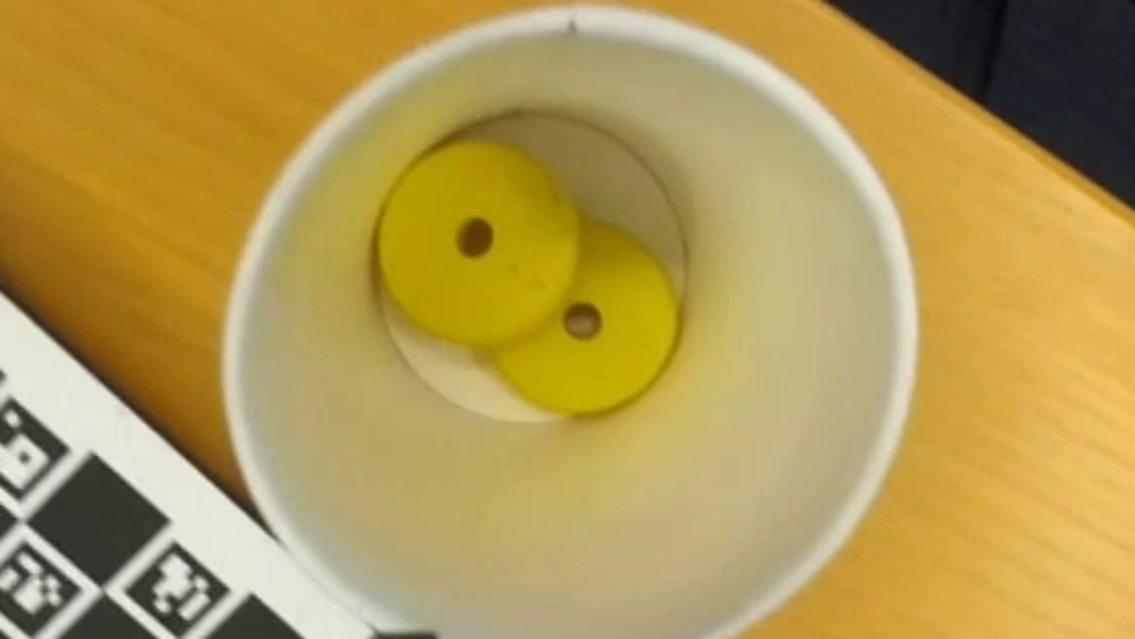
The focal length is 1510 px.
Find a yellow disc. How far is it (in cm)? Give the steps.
Position in the image: (481, 212)
Endpoints: (437, 336), (516, 151)
Apparent span = √((516 - 437)² + (336 - 151)²) = 201 px
True span ≈ 3.6 cm
Distance = focal length × true span / apparent span = 1510 × 3.6 / 201 = 27.0 cm
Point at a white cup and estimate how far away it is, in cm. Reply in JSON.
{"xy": [581, 541], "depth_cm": 24.2}
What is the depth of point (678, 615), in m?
0.21
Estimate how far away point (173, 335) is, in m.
0.30
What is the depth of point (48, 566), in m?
0.29
